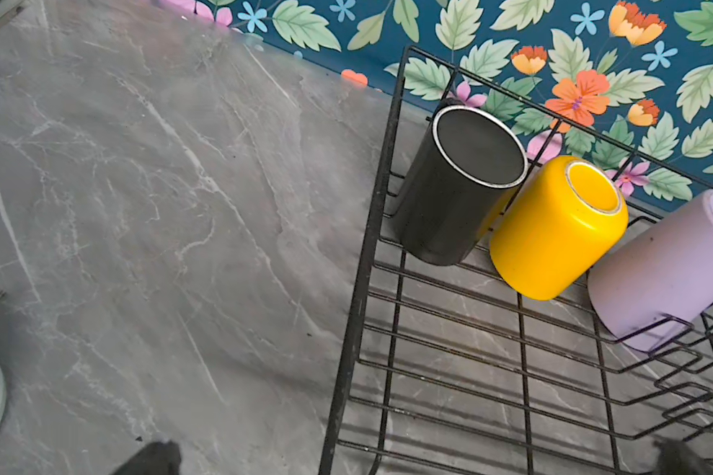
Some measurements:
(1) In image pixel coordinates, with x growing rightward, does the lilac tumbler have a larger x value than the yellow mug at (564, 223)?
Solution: yes
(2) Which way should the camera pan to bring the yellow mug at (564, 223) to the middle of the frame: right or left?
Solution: right
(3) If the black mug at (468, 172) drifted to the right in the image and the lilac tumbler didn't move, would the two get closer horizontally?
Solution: yes
